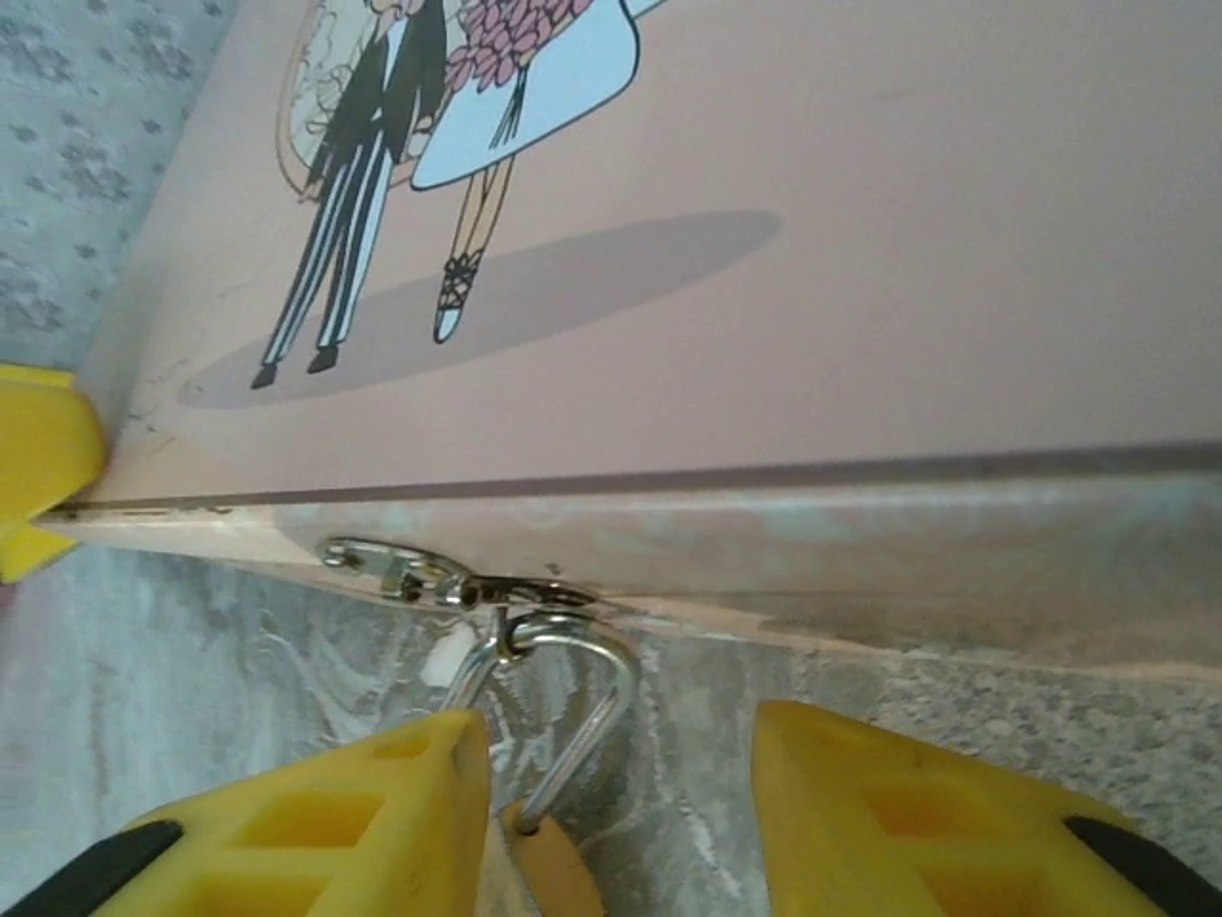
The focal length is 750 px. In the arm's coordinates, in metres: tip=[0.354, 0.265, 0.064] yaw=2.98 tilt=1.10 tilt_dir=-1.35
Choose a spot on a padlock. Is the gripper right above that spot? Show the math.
Padlock: pixel (550, 866)
Going straight down, the gripper lands at: (782, 773)
Offset right in the image: about -0.049 m
Offset up in the image: about -0.013 m
Image right, in the arm's axes = (cos(yaw), sin(yaw)) = (cos(2.98), sin(2.98)) = (-0.987, 0.161)
Image up, in the arm's axes = (-sin(yaw), cos(yaw)) = (-0.161, -0.987)
Move = offset right * image right + offset up * image up = -0.049 * (-0.987, 0.161) + (-0.013) * (-0.161, -0.987) = (0.050, 0.005) m
Goal = tip + move = (0.354, 0.265) + (0.050, 0.005) = (0.404, 0.270) m
Length of the move = sqrt(0.050^2 + 0.005^2) = 0.050 m
Lined up (within 0.02 m)? 0.050 >= 0.02, so no
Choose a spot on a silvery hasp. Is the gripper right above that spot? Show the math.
Silvery hasp: pixel (411, 570)
Going straight down, the gripper lands at: (782, 773)
Offset right in the image: about -0.012 m
Offset up in the image: about 0.017 m
Image right, in the arm's axes = (cos(yaw), sin(yaw)) = (cos(2.98), sin(2.98)) = (-0.987, 0.161)
Image up, in the arm's axes = (-sin(yaw), cos(yaw)) = (-0.161, -0.987)
Move = offset right * image right + offset up * image up = -0.012 * (-0.987, 0.161) + 0.017 * (-0.161, -0.987) = (0.009, -0.019) m
Goal = tip + move = (0.354, 0.265) + (0.009, -0.019) = (0.363, 0.246) m
Length of the move = sqrt(0.009^2 + (-0.019)^2) = 0.021 m
Lined up (within 0.02 m)? 0.021 >= 0.02, so no
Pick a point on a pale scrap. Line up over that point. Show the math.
Pale scrap: pixel (455, 660)
Going straight down, the gripper lands at: (782, 773)
Offset right in the image: about -0.082 m
Offset up in the image: about 0.032 m
Image right, in the arm's axes = (cos(yaw), sin(yaw)) = (cos(2.98), sin(2.98)) = (-0.987, 0.161)
Image up, in the arm's axes = (-sin(yaw), cos(yaw)) = (-0.161, -0.987)
Move = offset right * image right + offset up * image up = -0.082 * (-0.987, 0.161) + 0.032 * (-0.161, -0.987) = (0.076, -0.045) m
Goal = tip + move = (0.354, 0.265) + (0.076, -0.045) = (0.430, 0.220) m
Length of the move = sqrt(0.076^2 + (-0.045)^2) = 0.088 m
Lined up to begin with (within 0.02 m)? 0.088 >= 0.02, so no
